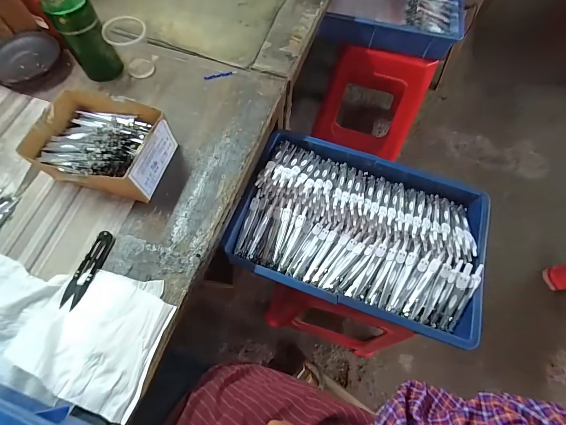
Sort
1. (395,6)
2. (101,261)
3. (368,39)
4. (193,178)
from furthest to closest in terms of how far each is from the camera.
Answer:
(395,6) > (368,39) > (193,178) > (101,261)

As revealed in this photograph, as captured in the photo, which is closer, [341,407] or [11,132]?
[341,407]

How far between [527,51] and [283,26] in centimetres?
156.1

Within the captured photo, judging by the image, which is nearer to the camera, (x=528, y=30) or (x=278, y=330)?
(x=278, y=330)

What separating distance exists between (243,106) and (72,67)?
31.5 centimetres

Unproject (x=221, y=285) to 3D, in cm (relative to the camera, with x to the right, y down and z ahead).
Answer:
(-19.1, 22.6, 90.3)

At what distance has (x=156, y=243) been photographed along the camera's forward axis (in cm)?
39.1

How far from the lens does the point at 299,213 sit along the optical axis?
0.52 meters

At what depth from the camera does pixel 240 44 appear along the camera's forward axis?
0.54m

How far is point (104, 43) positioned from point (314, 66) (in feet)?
2.78

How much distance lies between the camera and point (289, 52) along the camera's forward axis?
0.54 m

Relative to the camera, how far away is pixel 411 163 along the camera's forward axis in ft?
3.92

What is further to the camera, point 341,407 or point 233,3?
point 233,3

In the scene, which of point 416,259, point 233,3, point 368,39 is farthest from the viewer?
point 368,39

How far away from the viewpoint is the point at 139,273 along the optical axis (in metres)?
0.38

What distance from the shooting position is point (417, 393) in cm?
33.1

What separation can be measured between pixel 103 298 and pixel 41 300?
7.0 centimetres

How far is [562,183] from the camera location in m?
1.17

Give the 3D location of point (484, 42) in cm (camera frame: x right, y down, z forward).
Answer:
(116.4, -97.7, 167.0)

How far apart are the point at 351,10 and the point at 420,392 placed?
924mm

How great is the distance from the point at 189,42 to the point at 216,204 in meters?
0.34

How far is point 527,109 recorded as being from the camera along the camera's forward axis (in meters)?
1.41

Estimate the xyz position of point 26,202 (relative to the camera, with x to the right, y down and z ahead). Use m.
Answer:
(-0.361, -0.014, 0.408)
